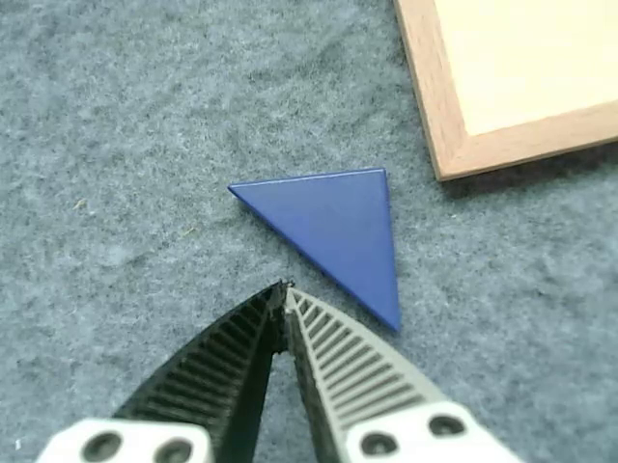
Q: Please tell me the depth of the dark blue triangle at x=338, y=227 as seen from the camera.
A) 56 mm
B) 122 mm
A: B
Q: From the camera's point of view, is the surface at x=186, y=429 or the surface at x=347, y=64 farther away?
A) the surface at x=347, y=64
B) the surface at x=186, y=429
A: A
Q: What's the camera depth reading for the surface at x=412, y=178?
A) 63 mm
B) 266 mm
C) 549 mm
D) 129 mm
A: D
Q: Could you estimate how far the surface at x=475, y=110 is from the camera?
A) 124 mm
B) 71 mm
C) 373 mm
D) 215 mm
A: A
